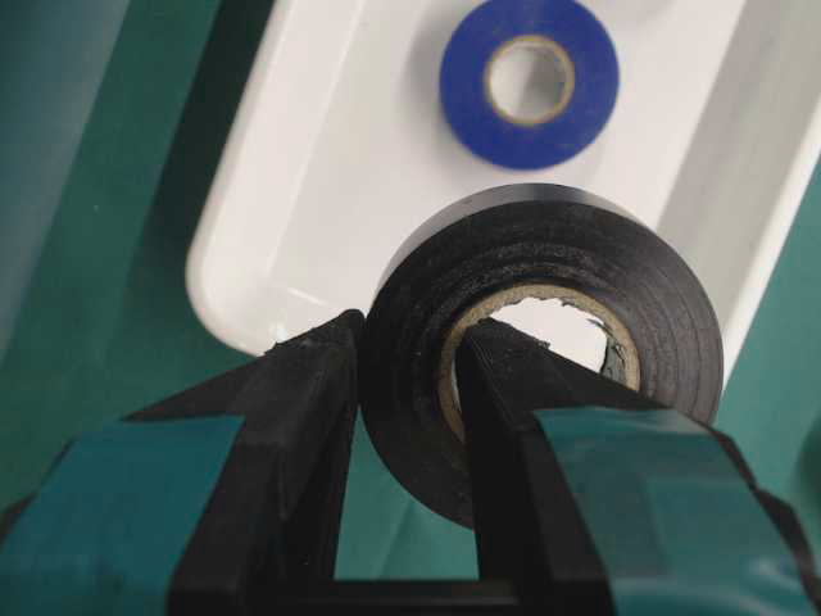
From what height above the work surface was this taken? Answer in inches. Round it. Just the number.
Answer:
15
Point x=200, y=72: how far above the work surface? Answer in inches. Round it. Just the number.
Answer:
0
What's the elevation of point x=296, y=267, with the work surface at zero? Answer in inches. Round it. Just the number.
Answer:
0
